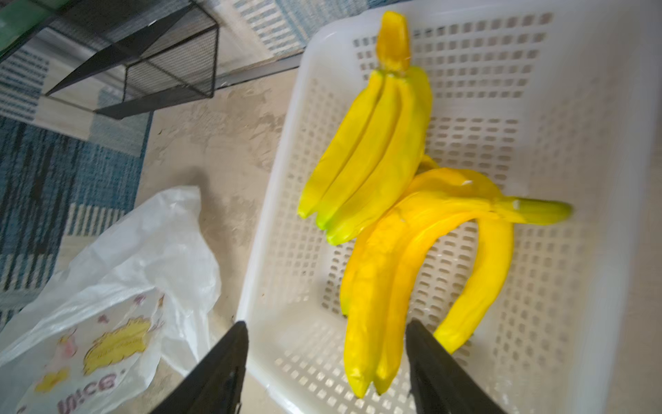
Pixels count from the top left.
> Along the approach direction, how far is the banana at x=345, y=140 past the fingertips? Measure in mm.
209
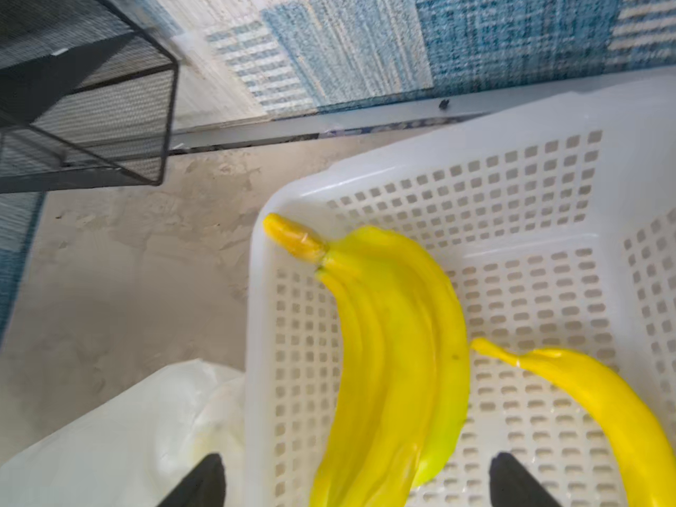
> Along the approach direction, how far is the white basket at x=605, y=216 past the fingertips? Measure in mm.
177
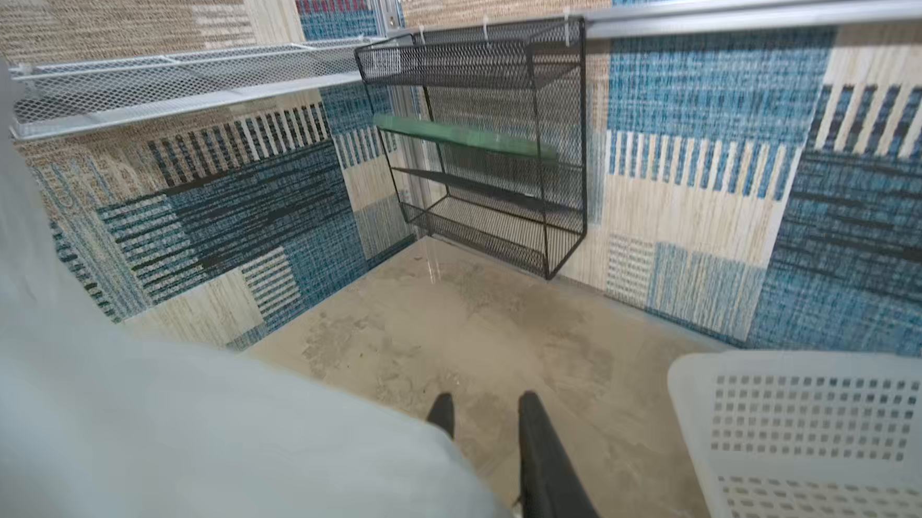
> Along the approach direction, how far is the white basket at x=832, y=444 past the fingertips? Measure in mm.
157
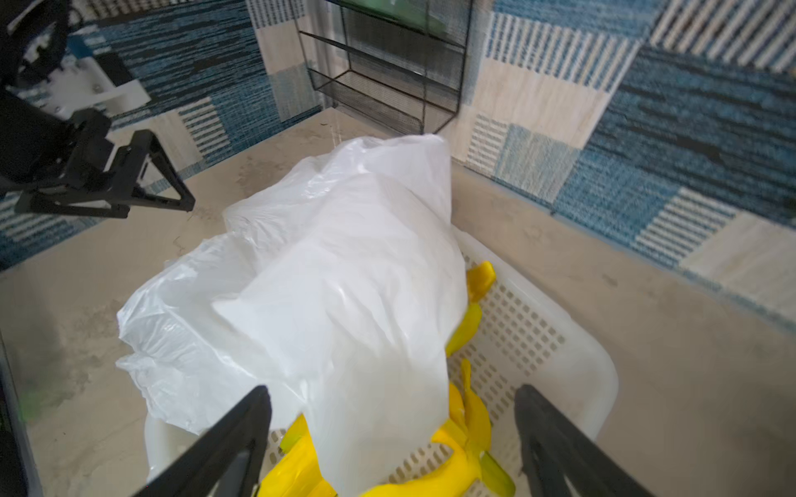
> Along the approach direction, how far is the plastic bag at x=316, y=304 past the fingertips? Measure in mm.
83
